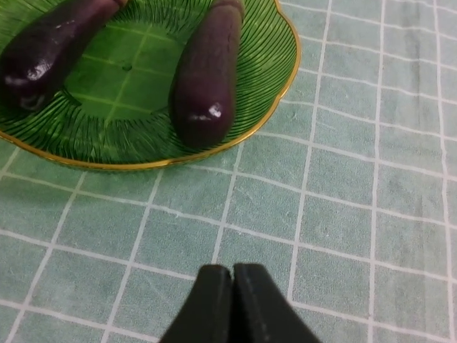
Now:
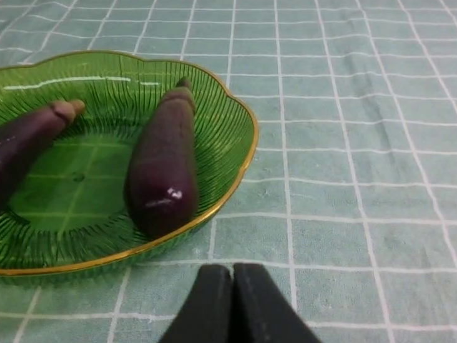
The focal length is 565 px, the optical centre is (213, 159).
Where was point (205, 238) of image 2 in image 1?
[233, 151]
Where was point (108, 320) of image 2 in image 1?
[142, 208]
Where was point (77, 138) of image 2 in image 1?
[128, 23]
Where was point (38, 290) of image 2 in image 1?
[86, 171]
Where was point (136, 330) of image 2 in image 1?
[164, 222]
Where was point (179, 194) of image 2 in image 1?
[218, 114]
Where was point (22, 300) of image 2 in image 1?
[72, 176]
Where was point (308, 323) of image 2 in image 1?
[306, 244]
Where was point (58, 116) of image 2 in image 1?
[114, 0]
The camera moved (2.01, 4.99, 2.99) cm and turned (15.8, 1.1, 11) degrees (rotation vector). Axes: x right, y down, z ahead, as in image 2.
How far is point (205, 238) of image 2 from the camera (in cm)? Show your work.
In image 1: (233, 151)
Lens distortion: small
With the camera's turn undone = (233, 151) rotated by (-15.8, -1.1, -11) degrees = (236, 306)
Parallax in y = 306 − 238 = 68 px
Pixels from centre = 306 − 159 = 147 px
Depth = (focal length × move down − pixels from centre × move ahead) ÷ parallax = (565 × 4.99 − 147 × 2.99) ÷ 68 = (2819.35 − 439.53) ÷ 68 = 2379.82 ÷ 68 = 35.0 cm
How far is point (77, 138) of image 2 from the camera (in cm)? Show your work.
In image 1: (128, 23)
Lens distortion: small
With the camera's turn undone = (128, 23) rotated by (-15.8, -1.1, -11) degrees = (110, 199)
Parallax in y = 199 − 138 = 61 px
Pixels from centre = 199 − 159 = 40 px
Depth = (focal length × move down − pixels from centre × move ahead) ÷ parallax = (565 × 4.99 − 40 × 2.99) ÷ 61 = (2819.35 − 119.6) ÷ 61 = 2699.75 ÷ 61 = 44.3 cm
